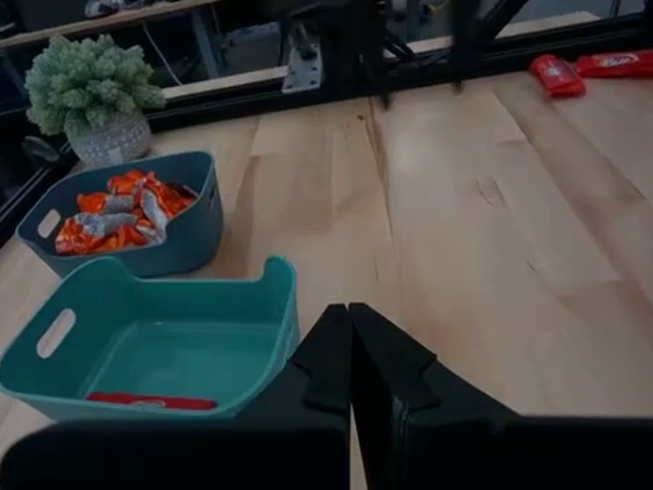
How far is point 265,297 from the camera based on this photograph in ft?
0.91

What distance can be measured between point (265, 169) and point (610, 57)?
1.292 feet

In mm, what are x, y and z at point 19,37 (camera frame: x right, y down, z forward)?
(-1510, -1022, 2071)

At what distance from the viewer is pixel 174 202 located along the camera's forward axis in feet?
1.15

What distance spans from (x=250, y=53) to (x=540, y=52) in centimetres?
314.9

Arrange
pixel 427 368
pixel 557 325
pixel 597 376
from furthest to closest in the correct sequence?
pixel 557 325
pixel 597 376
pixel 427 368

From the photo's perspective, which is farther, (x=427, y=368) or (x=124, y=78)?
(x=124, y=78)

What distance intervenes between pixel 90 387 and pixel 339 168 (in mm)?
286

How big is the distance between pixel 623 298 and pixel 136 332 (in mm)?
311

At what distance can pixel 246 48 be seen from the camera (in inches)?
131.58

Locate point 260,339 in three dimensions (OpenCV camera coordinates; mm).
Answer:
(-43, 61, 283)

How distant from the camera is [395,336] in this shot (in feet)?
0.28

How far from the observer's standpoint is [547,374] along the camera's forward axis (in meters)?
0.23

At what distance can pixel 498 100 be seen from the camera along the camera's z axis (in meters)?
0.49

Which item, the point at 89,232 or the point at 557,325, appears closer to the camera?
the point at 557,325

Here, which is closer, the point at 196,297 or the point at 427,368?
the point at 427,368

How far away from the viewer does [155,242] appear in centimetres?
33.8

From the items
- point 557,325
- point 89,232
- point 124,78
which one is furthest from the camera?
point 124,78

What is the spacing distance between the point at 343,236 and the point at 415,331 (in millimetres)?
110

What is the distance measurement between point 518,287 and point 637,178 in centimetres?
15.4

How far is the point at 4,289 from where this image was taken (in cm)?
37.2

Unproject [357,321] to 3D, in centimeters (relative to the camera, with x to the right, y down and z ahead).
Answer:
(0.6, 1.6, 9.4)

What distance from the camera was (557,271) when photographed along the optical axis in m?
0.29
